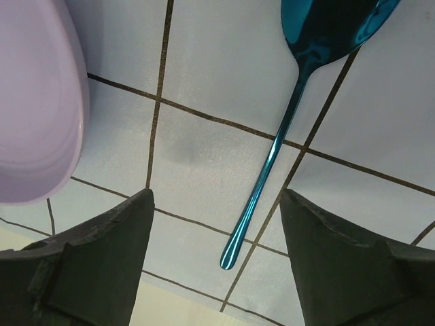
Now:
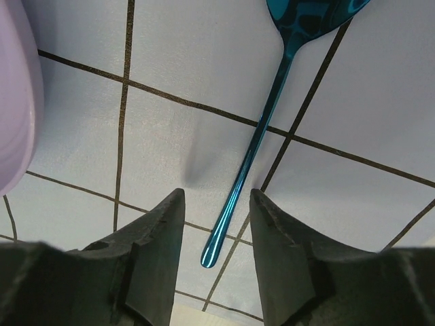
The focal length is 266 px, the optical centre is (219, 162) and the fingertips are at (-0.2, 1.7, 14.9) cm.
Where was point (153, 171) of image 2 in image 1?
[179, 178]
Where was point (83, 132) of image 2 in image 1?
[119, 142]
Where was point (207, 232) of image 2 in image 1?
[227, 236]
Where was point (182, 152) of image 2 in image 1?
[206, 161]
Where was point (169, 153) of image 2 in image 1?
[194, 162]
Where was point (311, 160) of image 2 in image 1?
[324, 171]
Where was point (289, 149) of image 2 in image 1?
[304, 161]
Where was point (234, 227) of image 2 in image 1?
[251, 231]
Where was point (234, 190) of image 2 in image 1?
[253, 197]
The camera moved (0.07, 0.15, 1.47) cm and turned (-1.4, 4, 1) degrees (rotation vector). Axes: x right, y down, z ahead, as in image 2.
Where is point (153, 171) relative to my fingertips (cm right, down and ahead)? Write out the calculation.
Match in image 1: (179, 178)
Lens distortion: small
Corrected for the turn = (179, 178) rotated by (1.4, -4, -1) degrees = (160, 173)
Disparity in x = 160 - 153 = 7 px, too small to triangulate
Estimated depth ≈ 15.3 cm
Right of the camera = (x - centre x) * depth / focal length = (153 - 219) * 15.3 / 266 = -3.8 cm
Down from the camera = (y - centre y) * depth / focal length = (171 - 162) * 15.3 / 266 = 0.5 cm
From the fingertips = (right, down, depth) - fingertips = (-3.8, 0.5, 15.3) - (-0.2, 1.7, 14.9) = (-3.6, -1.2, 0.4) cm
Between the fingers? maybe
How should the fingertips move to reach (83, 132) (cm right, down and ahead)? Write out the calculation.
Match in image 1: (119, 142)
Lens distortion: small
Corrected for the turn = (119, 142) rotated by (1.4, -4, -1) degrees = (97, 137)
Disparity in x = 97 - 83 = 14 px
Pixels from centre = 97 - 219 = -122 px
Depth = (focal length * move right - pixels from centre * move ahead) / disparity = (266 * 0.07 - (-122) * 1.47) / 14 = (18.62 - (-179.34)) / 14 = 197.96 / 14 = 14.1 cm
Right of the camera = (x - centre x) * depth / focal length = (83 - 219) * 14.1 / 266 = -7.2 cm
Down from the camera = (y - centre y) * depth / focal length = (132 - 162) * 14.1 / 266 = -1.6 cm
From the fingertips = (right, down, depth) - fingertips = (-7.2, -1.6, 14.1) - (-0.2, 1.7, 14.9) = (-7.0, -3.3, -0.8) cm
Between the fingers? no
